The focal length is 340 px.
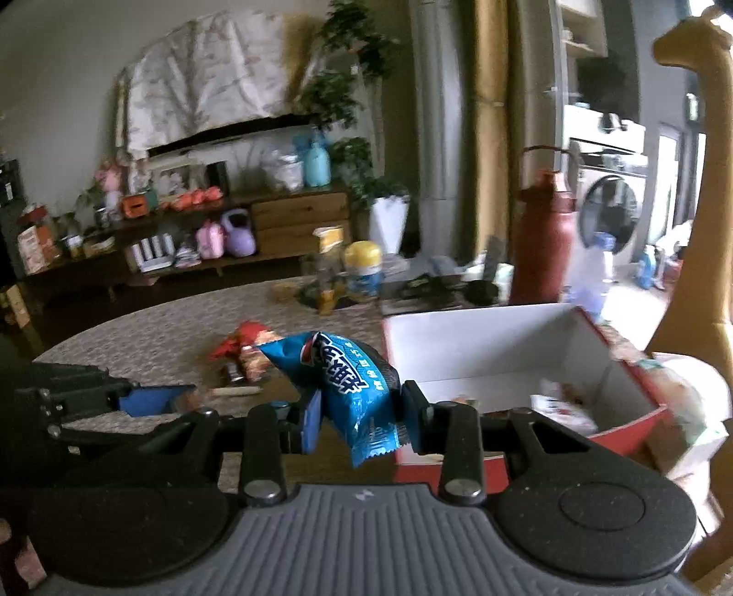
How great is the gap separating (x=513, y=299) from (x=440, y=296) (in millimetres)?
136

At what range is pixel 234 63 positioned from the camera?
1.378 metres

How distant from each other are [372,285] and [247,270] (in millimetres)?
1473

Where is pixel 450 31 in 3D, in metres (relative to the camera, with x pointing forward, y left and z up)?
(1.196, -0.411, 1.296)

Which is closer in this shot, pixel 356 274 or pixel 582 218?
pixel 356 274

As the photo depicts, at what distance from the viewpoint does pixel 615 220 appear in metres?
1.486

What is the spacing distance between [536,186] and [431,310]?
27.8 centimetres

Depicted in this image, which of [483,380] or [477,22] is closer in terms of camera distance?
[483,380]

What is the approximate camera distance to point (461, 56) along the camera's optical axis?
1.265 meters

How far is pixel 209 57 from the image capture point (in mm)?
1336

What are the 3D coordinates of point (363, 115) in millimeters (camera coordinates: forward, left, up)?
(1603, 0, 1002)

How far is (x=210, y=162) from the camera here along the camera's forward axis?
178.0 cm

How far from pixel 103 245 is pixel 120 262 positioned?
0.584 ft

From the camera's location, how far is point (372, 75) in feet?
4.778

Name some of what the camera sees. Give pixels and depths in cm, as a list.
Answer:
- pale stick snack (234, 392): 44.9 cm
- wooden sideboard (298, 220): 169.1 cm
- box (481, 349): 43.1 cm
- blue snack packet (355, 388): 12.1 cm

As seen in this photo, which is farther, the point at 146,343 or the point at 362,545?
the point at 146,343

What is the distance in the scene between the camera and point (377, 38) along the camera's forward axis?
1.296 meters

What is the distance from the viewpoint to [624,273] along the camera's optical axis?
1.673 m
